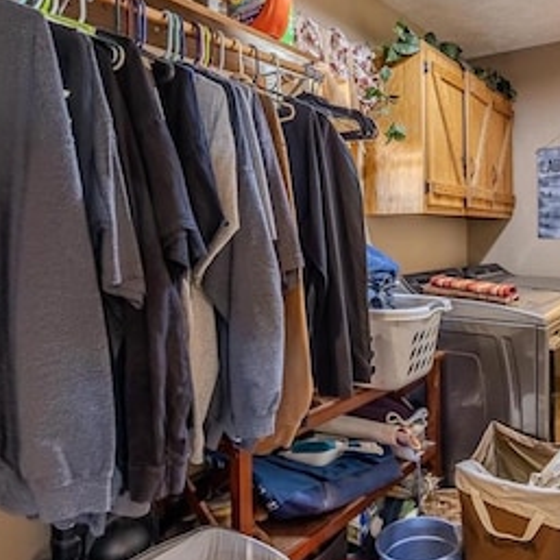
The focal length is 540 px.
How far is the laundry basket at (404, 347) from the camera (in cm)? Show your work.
Edges: (400, 293), (400, 388)
True size ~ 31.2 cm
Apparent size = 388 - 293 = 95 px
Distance = focal length * true size / apparent size = 540 * 31.2 / 95 = 177.3 cm
